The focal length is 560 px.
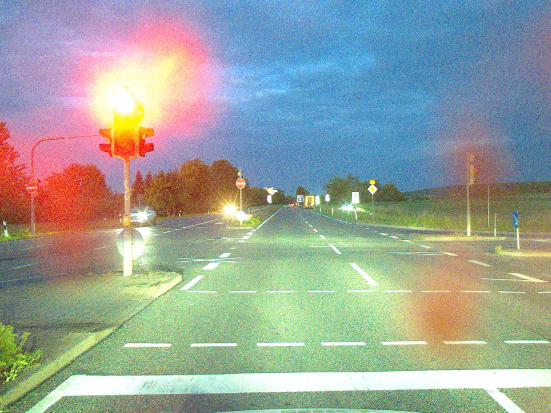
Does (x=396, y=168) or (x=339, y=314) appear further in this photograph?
(x=396, y=168)

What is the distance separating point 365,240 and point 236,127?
1362 centimetres

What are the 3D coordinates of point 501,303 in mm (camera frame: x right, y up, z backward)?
(3588, -1462, -8701)

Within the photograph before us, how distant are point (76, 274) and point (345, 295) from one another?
6.40m

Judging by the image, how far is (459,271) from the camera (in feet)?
42.6

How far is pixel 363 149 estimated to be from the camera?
45.5m

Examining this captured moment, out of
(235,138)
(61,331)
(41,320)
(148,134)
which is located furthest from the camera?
(235,138)

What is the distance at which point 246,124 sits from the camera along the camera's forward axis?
34805mm

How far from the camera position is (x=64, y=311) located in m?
8.13

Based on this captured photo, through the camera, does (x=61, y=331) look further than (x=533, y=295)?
No

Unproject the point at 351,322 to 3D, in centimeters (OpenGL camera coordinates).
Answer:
(99, -145, -723)

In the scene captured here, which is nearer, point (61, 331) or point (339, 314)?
point (61, 331)

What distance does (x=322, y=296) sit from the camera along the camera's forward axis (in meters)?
9.33

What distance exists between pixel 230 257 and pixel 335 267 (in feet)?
12.9

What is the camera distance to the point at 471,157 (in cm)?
2560

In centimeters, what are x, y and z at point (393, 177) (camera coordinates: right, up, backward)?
(970, 226, -4534)

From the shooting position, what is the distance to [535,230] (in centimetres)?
3069

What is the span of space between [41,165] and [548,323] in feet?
111

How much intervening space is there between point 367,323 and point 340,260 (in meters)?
8.44

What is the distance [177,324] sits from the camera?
7178 millimetres

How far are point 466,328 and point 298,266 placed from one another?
734 cm

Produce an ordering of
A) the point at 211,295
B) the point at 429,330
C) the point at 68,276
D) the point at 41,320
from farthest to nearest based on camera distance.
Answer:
the point at 68,276
the point at 211,295
the point at 41,320
the point at 429,330

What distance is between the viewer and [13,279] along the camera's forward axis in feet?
39.4
